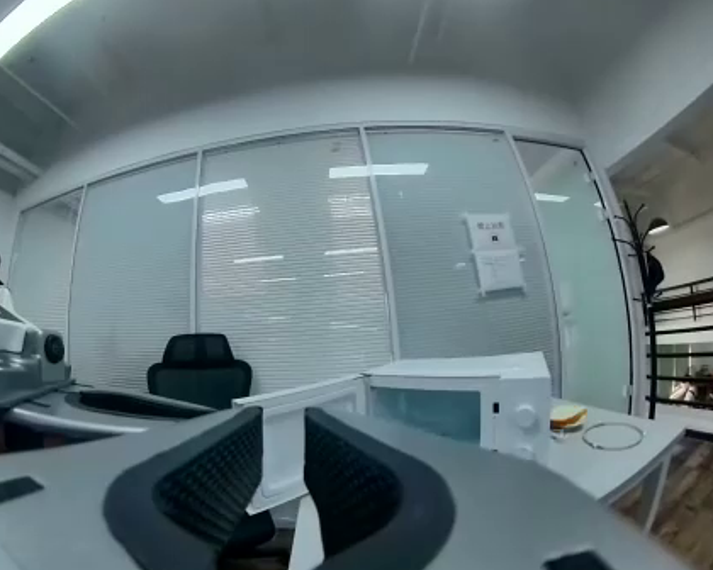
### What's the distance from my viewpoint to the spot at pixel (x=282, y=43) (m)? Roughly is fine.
roughly 1.65 m

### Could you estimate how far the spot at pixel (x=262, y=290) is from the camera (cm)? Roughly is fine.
roughly 129 cm

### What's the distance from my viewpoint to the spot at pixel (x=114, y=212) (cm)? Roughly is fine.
roughly 126 cm

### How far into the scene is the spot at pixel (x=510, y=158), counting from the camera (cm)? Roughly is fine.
roughly 163 cm

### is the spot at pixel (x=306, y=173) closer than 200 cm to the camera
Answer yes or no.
yes

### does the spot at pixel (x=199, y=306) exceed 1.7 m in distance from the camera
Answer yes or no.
no

